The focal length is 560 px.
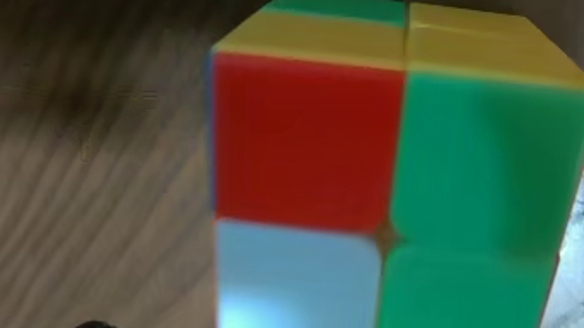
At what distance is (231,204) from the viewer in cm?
7.8

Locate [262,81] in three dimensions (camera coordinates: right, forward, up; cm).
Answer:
(-0.3, 7.0, 1.0)

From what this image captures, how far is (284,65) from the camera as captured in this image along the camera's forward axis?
6.9 centimetres

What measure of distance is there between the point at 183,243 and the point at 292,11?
7.4cm

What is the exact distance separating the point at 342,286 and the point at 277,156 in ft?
0.072

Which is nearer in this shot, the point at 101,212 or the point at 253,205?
the point at 253,205

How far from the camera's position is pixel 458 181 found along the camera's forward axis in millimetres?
71

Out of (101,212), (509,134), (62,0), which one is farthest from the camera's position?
(101,212)

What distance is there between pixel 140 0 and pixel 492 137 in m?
0.084

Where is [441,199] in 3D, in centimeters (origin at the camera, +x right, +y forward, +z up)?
(2.0, 7.2, -0.5)

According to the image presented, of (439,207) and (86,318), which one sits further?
(86,318)

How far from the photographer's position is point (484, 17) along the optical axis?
10.1cm

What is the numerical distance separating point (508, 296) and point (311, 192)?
3.2 cm

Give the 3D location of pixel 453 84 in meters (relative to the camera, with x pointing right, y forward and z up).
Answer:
(0.020, 0.066, 0.010)

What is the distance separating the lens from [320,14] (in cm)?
9.3

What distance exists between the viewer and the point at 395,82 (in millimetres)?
67

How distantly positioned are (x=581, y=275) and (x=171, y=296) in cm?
10.7

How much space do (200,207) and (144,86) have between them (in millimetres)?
32

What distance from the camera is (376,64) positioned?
6.8 cm

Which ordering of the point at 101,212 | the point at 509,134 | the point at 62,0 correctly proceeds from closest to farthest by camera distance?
1. the point at 509,134
2. the point at 62,0
3. the point at 101,212

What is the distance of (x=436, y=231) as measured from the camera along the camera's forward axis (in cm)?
7.4

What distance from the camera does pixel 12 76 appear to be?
13.5cm
